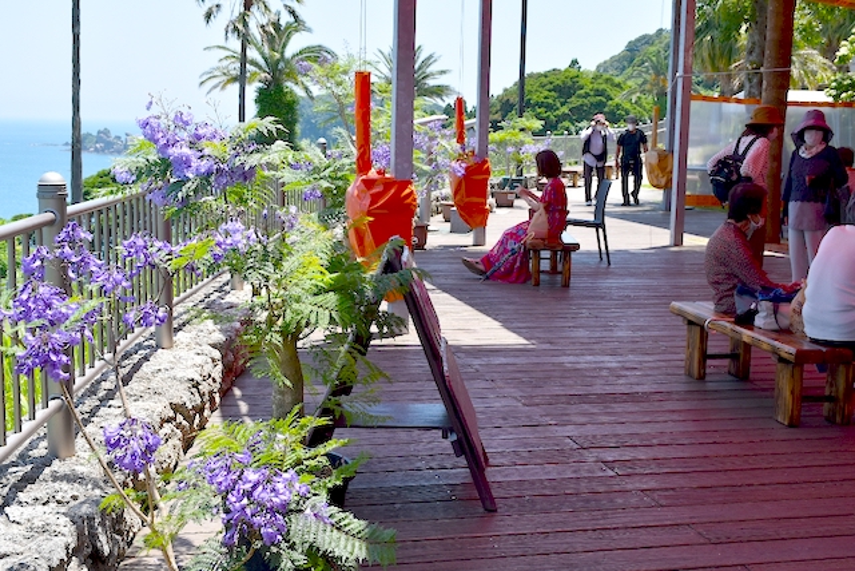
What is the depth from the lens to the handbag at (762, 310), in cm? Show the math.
Edge pixels: (735, 292), (798, 292)
Actual span across the view ≈ 31.1 cm
Apparent span = 798 - 735 = 63 px
Focal length ≈ 1070 px
Distance from the camera = focal length × actual span / apparent span = 1070 × 31.1 / 63 = 528.2 cm
